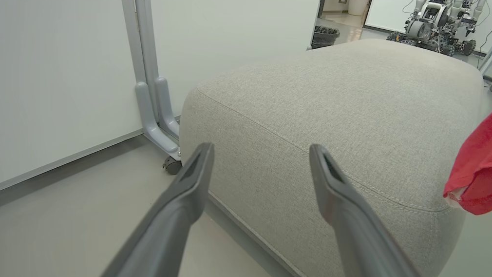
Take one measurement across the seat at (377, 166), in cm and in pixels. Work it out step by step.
Physical size ~ 48.9 cm
Edge pixels: (263, 62), (457, 239)
Size in pixels = sqrt((457 - 263)**2 + (239 - 62)**2) = 263 px
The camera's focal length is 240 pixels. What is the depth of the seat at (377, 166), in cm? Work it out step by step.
Distance = focal length * physical size / size in pixels = 240 * 48.9 / 263 = 44.6 cm
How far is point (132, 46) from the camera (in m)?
0.652
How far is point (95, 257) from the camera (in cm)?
50.8
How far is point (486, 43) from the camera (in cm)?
262.3
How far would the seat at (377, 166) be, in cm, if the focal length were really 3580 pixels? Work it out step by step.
Distance = focal length * physical size / size in pixels = 3580 * 48.9 / 263 = 665.6 cm
